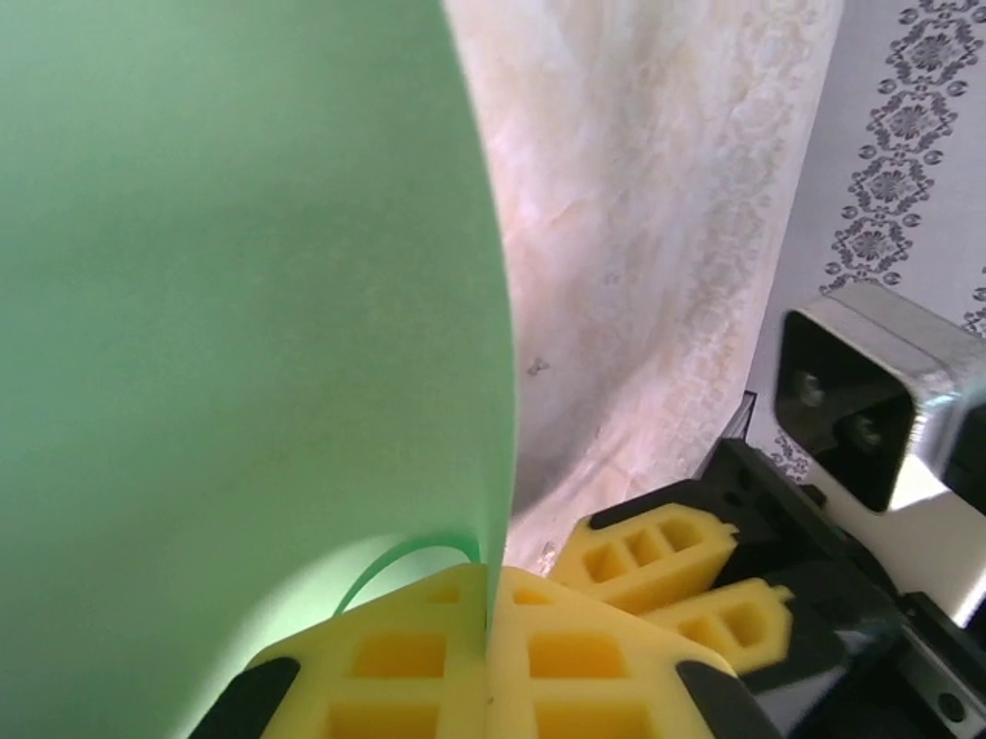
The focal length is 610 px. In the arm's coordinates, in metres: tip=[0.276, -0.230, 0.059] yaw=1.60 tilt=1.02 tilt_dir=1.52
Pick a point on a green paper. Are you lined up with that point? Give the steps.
Green paper: at (258, 361)
Spot straight below the gripper: (292, 497)
Offset right in the image ≈ -0.002 m
Offset up in the image ≈ 0.030 m
Image right, in the arm's axes = (cos(yaw), sin(yaw)) = (cos(1.60), sin(1.60)) = (-0.029, 1.000)
Image up, in the arm's axes = (-sin(yaw), cos(yaw)) = (-1.000, -0.029)
Move = offset right × image right + offset up × image up = -0.002 × (-0.029, 1.000) + 0.030 × (-1.000, -0.029) = (-0.030, -0.003) m
New position = tip + move = (0.276, -0.230) + (-0.030, -0.003) = (0.246, -0.233) m
Length of the move = √((-0.030)² + (-0.003)²) = 0.030 m
Lined up (within 0.02 m)? 0.030 ≥ 0.02, so no
